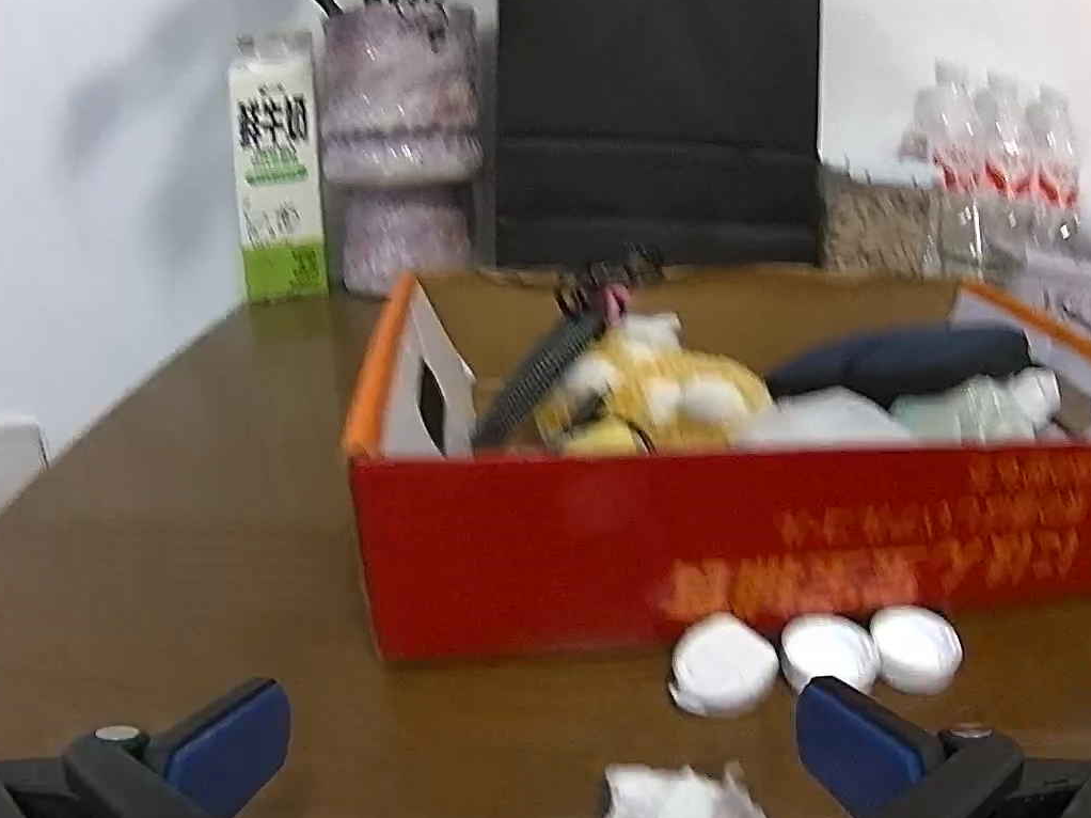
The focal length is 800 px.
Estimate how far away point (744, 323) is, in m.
0.43
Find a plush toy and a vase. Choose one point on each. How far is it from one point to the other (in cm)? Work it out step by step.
Plush toy: at (672, 396), depth ≈ 31.6 cm
Vase: at (399, 116), depth ≈ 55.5 cm
Gap across the image ≈ 29.3 cm
Depth gap = 55.5 - 31.6 = 23.9 cm
Total distance = √(gap across the image² + depth gap²) = √(29.3² + 23.9²) = 37.8 cm
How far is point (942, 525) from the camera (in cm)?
22.7
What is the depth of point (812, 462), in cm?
21.0
